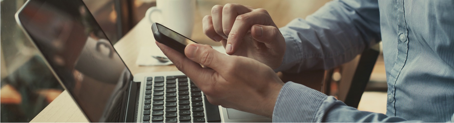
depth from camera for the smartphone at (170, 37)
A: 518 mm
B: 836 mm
A
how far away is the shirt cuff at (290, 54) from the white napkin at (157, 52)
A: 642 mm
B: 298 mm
B
